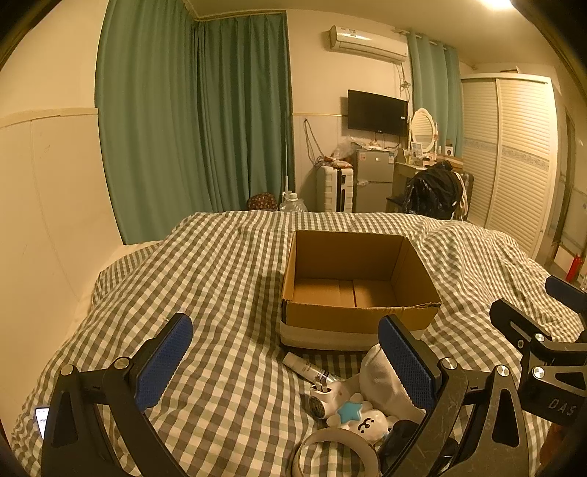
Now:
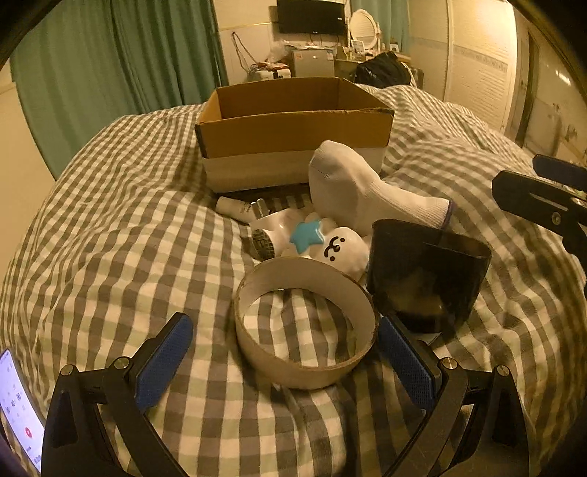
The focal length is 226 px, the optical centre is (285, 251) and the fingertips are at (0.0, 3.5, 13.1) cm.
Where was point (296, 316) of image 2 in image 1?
[329, 461]
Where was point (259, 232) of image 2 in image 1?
[316, 399]
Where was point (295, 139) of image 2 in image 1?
[358, 326]
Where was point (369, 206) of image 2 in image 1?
[397, 401]
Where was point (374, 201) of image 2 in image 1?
[401, 399]
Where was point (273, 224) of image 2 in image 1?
[328, 398]
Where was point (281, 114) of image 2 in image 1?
[350, 308]
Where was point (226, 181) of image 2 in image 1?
[295, 342]
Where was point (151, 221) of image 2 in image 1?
[238, 377]
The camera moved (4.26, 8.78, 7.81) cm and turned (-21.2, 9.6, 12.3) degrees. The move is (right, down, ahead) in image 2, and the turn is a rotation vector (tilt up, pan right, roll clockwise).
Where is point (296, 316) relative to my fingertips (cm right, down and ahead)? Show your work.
Same point in image 1: (329, 461)
Lens distortion: too large to triangulate
Depth ≈ 14.3 cm
Right of the camera = (x − centre x) × depth / focal length = (296 − 285) × 14.3 / 226 = 0.7 cm
Down from the camera = (y − centre y) × depth / focal length = (316 − 251) × 14.3 / 226 = 4.1 cm
From the fingertips = (right, down, depth) − fingertips = (0.7, 4.1, 14.3) − (0.0, 3.5, 13.1) = (0.7, 0.6, 1.2) cm
Would closing now pinch that exact spot? maybe
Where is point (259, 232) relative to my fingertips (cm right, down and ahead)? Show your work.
Same point in image 1: (316, 399)
Lens distortion: too large to triangulate
Depth ≈ 18.5 cm
Right of the camera = (x − centre x) × depth / focal length = (259 − 285) × 18.5 / 226 = -2.1 cm
Down from the camera = (y − centre y) × depth / focal length = (232 − 251) × 18.5 / 226 = -1.6 cm
From the fingertips = (right, down, depth) − fingertips = (-2.1, -1.6, 18.5) − (0.0, 3.5, 13.1) = (-2.1, -5.1, 5.4) cm
Would closing now pinch that exact spot? no
